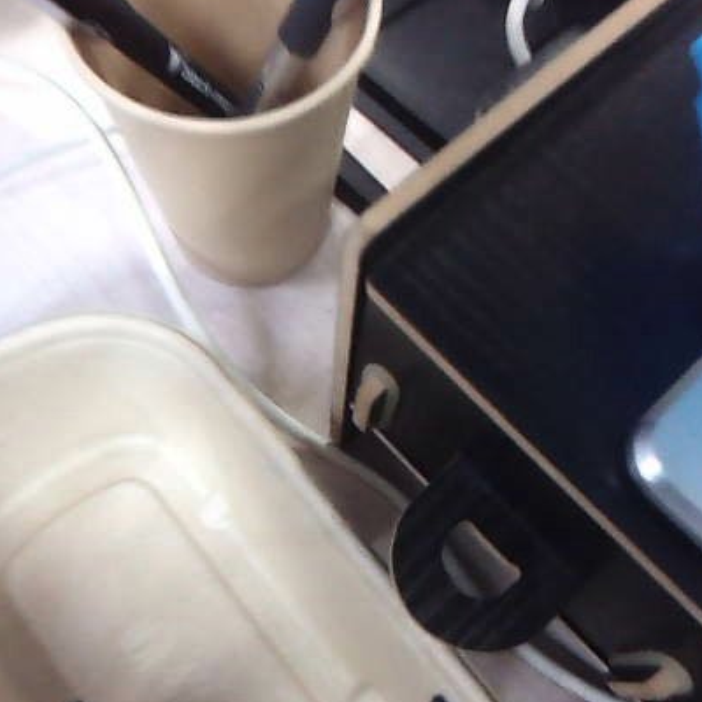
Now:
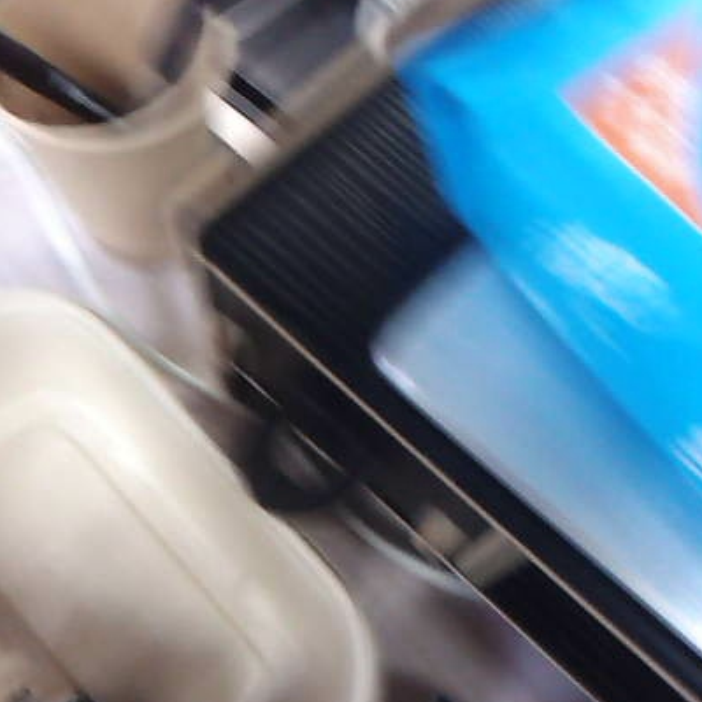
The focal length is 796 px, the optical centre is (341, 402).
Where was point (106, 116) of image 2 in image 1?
[229, 111]
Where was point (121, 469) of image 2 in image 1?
[214, 536]
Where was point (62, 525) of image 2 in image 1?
[141, 602]
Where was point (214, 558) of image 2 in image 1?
[324, 657]
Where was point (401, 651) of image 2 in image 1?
out of view
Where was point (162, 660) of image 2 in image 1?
out of view
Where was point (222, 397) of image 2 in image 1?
[335, 453]
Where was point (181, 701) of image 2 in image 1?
out of view
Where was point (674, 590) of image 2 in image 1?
out of view
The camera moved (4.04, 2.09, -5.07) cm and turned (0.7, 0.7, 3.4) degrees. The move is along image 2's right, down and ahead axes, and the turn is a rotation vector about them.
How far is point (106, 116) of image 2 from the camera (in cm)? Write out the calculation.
In image 1: (229, 111)
Lens distortion: small
With the camera's turn undone = (229, 111) rotated by (-0.7, -0.7, -3.4) degrees = (203, 129)
Parallax in x = 203 - 106 = 97 px
Pixels from centre = 203 - 341 = -138 px
Depth = (focal length * move right - pixels from centre * move ahead) / parallax = (796 * 4.04 - (-138) * (-5.07)) / 97 = (3215.84 - 699.66) / 97 = 2516.18 / 97 = 25.9 cm
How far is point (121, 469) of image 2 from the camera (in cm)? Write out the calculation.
In image 1: (214, 536)
Lens distortion: small
With the camera's turn undone = (214, 536) rotated by (-0.7, -0.7, -3.4) degrees = (212, 554)
Parallax in x = 212 - 121 = 91 px
Pixels from centre = 212 - 341 = -129 px
Depth = (focal length * move right - pixels from centre * move ahead) / parallax = (796 * 4.04 - (-129) * (-5.07)) / 91 = (3215.84 - 654.03) / 91 = 2561.81 / 91 = 28.2 cm
